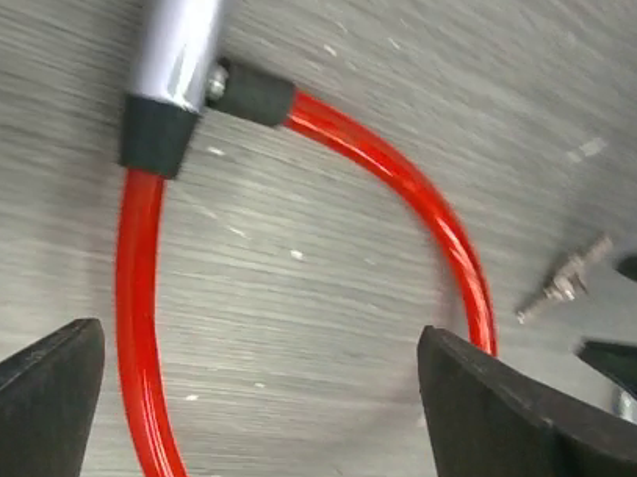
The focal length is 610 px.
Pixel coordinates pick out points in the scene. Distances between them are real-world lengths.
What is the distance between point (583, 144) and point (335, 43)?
14.6cm

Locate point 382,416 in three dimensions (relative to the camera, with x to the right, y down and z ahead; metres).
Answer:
(0.032, 0.089, 0.305)

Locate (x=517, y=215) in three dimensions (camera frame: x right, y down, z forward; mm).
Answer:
(94, -11, 303)

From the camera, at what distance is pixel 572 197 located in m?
0.317

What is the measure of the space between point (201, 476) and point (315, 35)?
0.623 ft

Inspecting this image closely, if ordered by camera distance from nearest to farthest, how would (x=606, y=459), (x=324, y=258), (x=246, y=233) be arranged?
1. (x=606, y=459)
2. (x=246, y=233)
3. (x=324, y=258)

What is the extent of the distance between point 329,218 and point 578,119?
0.445 ft

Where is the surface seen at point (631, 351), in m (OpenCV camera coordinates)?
(0.143, 0.052, 0.289)

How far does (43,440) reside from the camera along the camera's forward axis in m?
0.105

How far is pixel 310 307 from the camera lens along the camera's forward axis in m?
0.263

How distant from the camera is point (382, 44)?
239mm

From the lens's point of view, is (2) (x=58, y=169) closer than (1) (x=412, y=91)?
Yes

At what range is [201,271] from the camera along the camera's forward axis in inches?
9.18

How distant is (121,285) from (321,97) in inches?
3.98

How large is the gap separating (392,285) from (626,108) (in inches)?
5.83

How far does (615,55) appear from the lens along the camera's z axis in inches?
11.76

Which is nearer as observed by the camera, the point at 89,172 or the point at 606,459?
the point at 606,459

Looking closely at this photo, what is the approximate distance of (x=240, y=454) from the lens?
0.271 m

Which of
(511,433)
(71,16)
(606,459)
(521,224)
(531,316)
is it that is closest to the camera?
(606,459)

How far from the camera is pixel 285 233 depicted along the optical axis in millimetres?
245

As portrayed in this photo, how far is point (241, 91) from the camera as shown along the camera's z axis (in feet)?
0.669

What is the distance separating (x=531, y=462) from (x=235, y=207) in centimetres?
16.1

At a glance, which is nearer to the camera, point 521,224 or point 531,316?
point 521,224
